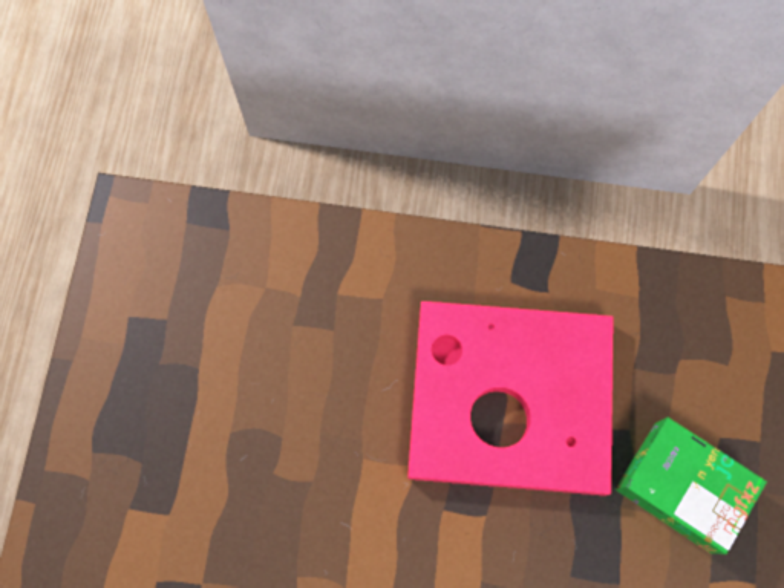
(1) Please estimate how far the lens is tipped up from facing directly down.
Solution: 16 deg
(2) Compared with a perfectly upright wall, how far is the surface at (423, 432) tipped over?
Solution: 90 deg
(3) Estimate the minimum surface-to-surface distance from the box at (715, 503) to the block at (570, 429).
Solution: 0.9 cm
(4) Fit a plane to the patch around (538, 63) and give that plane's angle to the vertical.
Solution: 0 deg
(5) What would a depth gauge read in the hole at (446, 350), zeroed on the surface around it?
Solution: 1.4 cm
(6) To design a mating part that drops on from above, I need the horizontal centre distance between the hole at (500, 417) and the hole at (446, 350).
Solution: 7.6 cm
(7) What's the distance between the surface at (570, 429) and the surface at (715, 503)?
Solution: 13.3 cm
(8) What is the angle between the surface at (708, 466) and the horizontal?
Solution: 0 deg
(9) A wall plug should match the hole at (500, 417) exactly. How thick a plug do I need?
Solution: 5.4 cm
